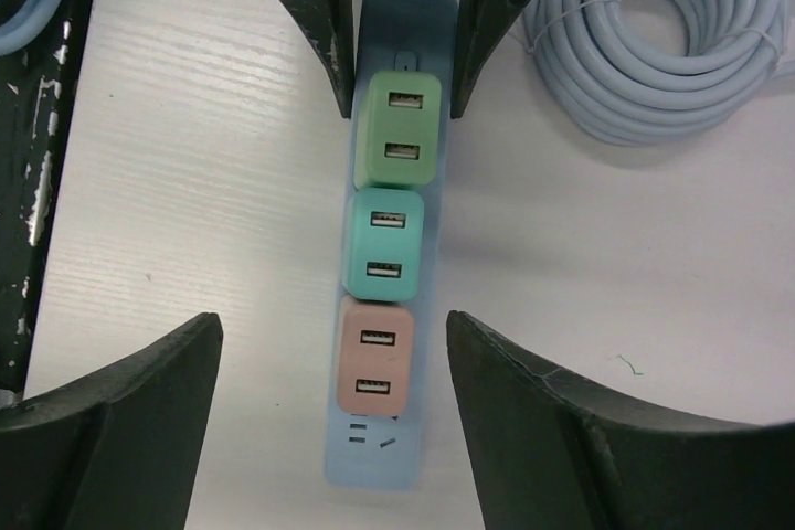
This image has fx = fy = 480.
Input: Counting pixel rows from the top of the image, which of the teal cube-shaped plug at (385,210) or the power strip has the lower row index?
(A) the power strip
(B) the teal cube-shaped plug
Output: A
Input: When handing tools across in bottom-to-top image order, which of the power strip or the teal cube-shaped plug passes over first?
(A) the teal cube-shaped plug
(B) the power strip
Output: A
